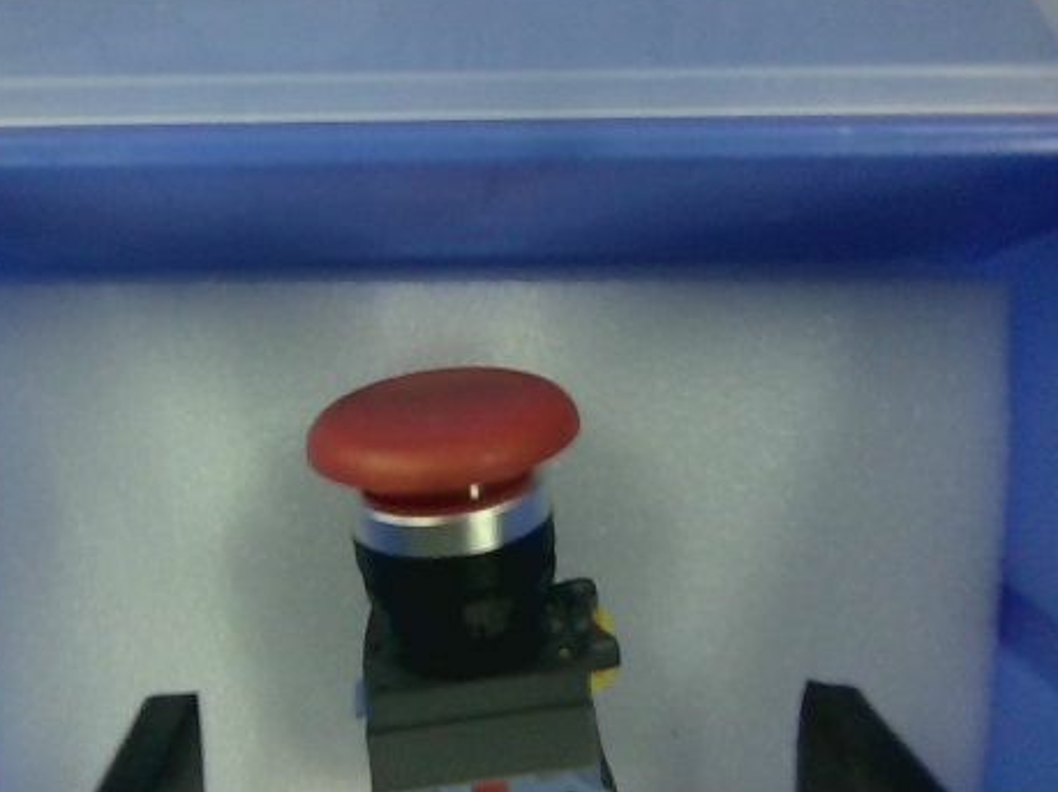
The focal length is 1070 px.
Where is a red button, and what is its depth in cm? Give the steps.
Pixel: (449, 435)
Opposite edges: (307, 443), (575, 431)
Span in pixels = √((575 - 307)² + (443 - 431)²) = 268 px
True span ≈ 3.8 cm
Distance = focal length × true span / span in pixels = 1070 × 3.8 / 268 = 15.2 cm
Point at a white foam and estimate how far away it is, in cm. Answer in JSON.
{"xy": [777, 486], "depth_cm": 18.0}
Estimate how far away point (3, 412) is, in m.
0.18
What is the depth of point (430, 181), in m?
0.14
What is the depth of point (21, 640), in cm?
18.3
